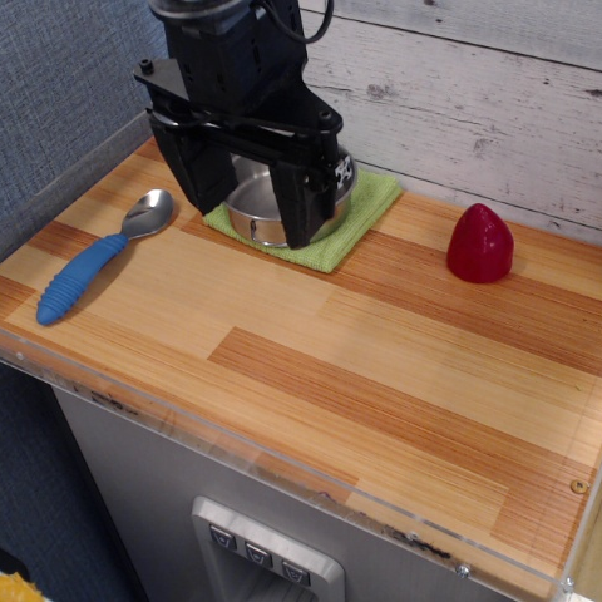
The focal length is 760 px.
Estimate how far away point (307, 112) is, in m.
0.286
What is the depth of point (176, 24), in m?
0.259
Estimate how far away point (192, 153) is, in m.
0.333
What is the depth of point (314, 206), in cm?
32.6
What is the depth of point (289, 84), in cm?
29.9
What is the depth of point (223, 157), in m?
0.352
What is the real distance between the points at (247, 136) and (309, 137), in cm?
3.1
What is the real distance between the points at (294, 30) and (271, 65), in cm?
1.8
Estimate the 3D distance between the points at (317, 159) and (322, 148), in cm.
0.7
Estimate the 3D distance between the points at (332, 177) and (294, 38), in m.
0.058
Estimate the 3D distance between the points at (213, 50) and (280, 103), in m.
0.033
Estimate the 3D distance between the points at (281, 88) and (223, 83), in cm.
2.7
